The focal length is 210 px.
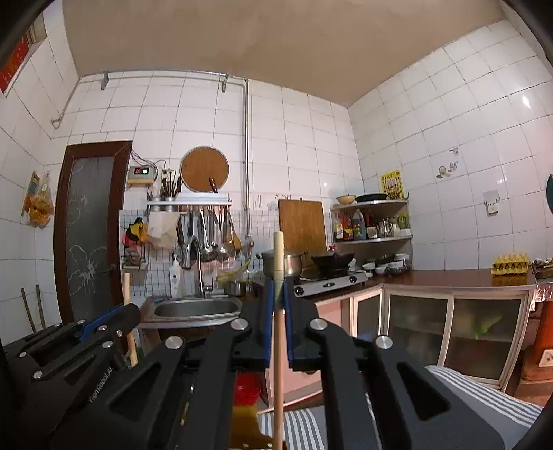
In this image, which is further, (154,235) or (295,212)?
(295,212)

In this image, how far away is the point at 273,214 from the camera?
5.510 feet

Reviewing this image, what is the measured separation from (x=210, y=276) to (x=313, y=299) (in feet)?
2.291

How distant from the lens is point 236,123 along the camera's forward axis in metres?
1.641

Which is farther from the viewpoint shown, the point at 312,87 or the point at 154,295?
the point at 312,87

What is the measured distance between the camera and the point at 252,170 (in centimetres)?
165.5

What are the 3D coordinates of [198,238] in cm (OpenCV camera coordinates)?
(-51.2, 7.2, 133.1)

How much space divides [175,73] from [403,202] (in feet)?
7.930

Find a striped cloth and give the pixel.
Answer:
[304,429]

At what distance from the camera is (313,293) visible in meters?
1.153

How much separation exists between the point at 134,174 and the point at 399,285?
77.04 inches

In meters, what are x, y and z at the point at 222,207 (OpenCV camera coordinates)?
(-0.389, -0.140, 1.479)

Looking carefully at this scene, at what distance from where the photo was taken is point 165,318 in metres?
0.799

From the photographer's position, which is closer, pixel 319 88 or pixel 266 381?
pixel 266 381

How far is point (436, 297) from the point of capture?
94.7 centimetres

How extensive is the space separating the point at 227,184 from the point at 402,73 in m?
2.124

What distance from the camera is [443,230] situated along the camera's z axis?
53.83 inches

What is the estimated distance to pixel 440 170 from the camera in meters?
1.355
